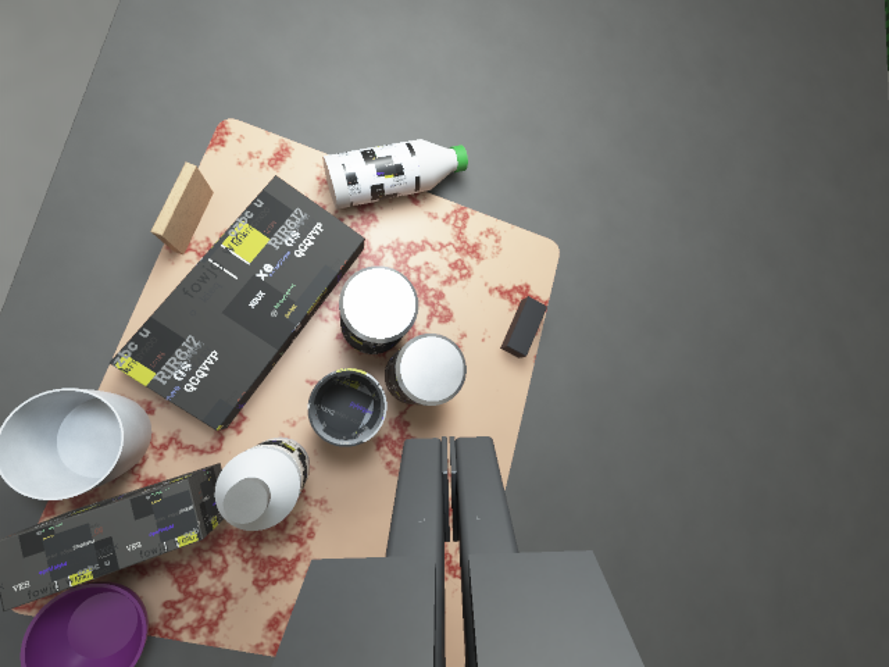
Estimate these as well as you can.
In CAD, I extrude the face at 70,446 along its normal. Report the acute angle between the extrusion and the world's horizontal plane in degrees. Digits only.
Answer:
90
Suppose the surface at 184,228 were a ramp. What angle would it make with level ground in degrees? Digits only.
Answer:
90
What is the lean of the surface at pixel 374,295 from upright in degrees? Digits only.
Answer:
90
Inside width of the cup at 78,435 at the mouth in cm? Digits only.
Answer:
8.8
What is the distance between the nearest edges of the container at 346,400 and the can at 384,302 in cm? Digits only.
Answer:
2.6
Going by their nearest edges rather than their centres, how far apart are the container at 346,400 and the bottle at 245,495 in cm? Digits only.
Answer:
2.8
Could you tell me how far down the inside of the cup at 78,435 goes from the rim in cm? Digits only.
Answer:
6.5
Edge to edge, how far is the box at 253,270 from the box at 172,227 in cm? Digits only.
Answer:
3.2
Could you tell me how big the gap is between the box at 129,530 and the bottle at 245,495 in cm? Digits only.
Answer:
1.9
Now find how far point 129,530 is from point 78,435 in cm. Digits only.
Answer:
14.5
